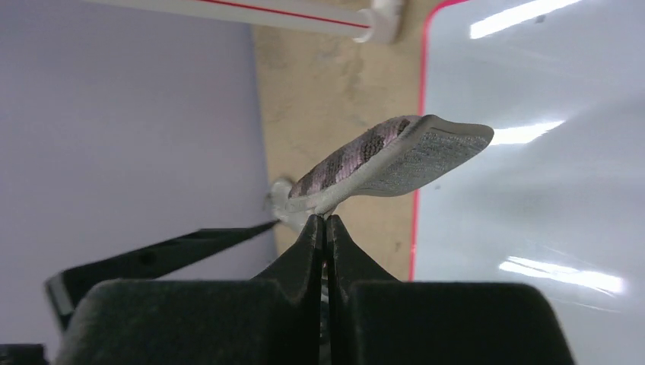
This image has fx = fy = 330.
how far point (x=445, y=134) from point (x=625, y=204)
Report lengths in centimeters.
About 20 cm, straight-line.

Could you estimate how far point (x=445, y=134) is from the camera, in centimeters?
13 cm.

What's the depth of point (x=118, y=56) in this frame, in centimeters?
That's 55 cm.

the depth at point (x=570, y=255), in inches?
I'd say 11 in.

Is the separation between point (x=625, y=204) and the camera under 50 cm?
Yes.

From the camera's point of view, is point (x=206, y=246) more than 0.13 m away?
Yes.

